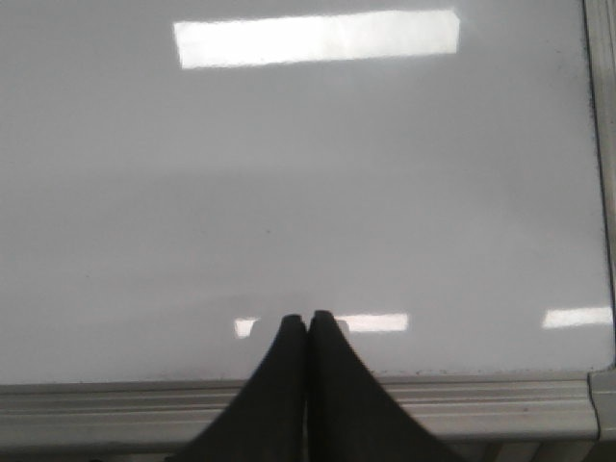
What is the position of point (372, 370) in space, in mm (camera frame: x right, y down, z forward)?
(24, 53, 167)

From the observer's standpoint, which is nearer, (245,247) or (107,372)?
(107,372)

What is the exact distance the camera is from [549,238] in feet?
0.66

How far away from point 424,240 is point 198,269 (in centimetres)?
9.3

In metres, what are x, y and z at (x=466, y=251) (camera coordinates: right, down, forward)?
(0.067, 0.013, 0.197)

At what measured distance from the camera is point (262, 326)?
0.18 m

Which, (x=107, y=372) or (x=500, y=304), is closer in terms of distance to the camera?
(x=107, y=372)

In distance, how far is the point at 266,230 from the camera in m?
0.20

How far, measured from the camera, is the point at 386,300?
186 millimetres

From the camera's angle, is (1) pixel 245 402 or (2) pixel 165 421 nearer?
(1) pixel 245 402

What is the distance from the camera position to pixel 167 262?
0.19 meters

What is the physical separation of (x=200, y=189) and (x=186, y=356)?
0.07 m

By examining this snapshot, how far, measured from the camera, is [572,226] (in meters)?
0.20

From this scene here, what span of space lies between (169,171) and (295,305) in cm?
7.7

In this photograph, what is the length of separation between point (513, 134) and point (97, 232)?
18.1 cm

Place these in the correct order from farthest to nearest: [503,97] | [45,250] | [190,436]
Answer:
[503,97] → [45,250] → [190,436]

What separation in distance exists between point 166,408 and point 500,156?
166 mm

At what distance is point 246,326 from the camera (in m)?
0.18

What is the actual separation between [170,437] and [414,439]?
0.11 m

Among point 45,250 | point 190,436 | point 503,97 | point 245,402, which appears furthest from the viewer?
point 503,97

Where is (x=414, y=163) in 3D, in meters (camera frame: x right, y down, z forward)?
(0.047, -0.025, 0.205)

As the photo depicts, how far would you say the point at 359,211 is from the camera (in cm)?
19.9

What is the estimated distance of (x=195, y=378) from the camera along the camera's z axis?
163 millimetres
